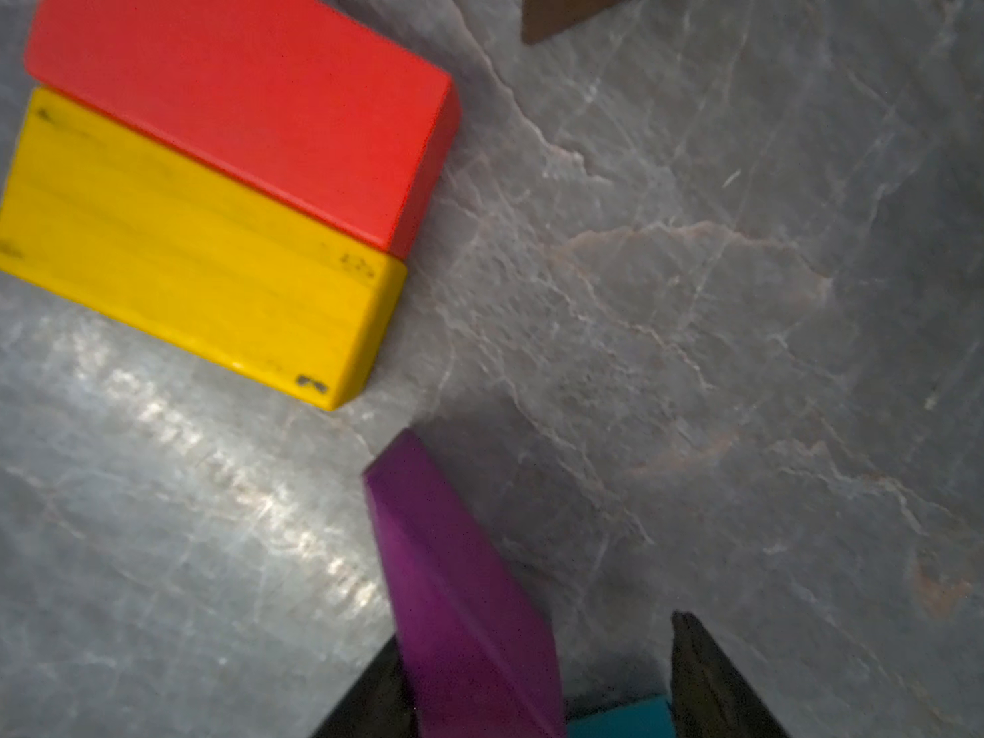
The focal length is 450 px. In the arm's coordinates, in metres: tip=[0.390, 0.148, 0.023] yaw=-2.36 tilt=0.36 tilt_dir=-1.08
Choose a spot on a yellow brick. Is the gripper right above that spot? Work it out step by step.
Yellow brick: pixel (127, 229)
Going straight down, the gripper lands at: (543, 632)
Offset right in the picture ~ -0.070 m
Offset up in the picture ~ 0.078 m
Picture right, in the arm's axes = (cos(yaw), sin(yaw)) = (cos(-2.36), sin(-2.36)) = (-0.710, -0.704)
Picture up, in the arm's axes = (-sin(yaw), cos(yaw)) = (0.704, -0.710)
Move = offset right * picture right + offset up * picture up = -0.070 * (-0.710, -0.704) + 0.078 * (0.704, -0.710) = (0.105, -0.006) m
Target = tip + move = (0.390, 0.148) + (0.105, -0.006) = (0.495, 0.142) m
Distance to move = sqrt(0.105**2 + (-0.006)**2) = 0.105 m
Lined up (within 0.02 m)? 0.105 >= 0.02, so no
